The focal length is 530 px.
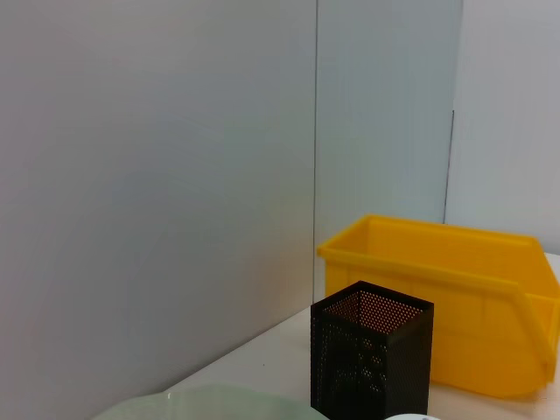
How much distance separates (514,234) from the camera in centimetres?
56.3

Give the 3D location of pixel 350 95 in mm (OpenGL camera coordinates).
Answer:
(95, 146, -670)

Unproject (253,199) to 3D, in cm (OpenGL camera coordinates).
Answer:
(-2.2, 1.3, -55.9)

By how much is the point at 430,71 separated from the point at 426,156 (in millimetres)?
135

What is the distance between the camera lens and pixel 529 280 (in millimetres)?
560

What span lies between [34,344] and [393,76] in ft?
1.859

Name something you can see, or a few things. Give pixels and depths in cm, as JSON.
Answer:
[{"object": "pen holder", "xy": [372, 362], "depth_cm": 39.4}]

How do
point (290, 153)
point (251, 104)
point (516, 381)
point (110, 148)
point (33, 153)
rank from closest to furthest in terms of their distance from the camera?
1. point (33, 153)
2. point (110, 148)
3. point (516, 381)
4. point (251, 104)
5. point (290, 153)

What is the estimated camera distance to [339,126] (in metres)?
0.662

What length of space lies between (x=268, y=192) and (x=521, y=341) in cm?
28.0

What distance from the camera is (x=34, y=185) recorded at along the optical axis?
377mm

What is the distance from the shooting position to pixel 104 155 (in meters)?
0.415

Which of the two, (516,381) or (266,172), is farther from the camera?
(266,172)

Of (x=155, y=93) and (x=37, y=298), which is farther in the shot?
(x=155, y=93)

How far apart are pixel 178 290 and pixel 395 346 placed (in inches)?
8.26

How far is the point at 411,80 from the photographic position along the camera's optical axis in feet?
2.595

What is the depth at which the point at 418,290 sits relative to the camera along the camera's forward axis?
48.9 cm

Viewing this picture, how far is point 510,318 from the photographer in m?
0.453
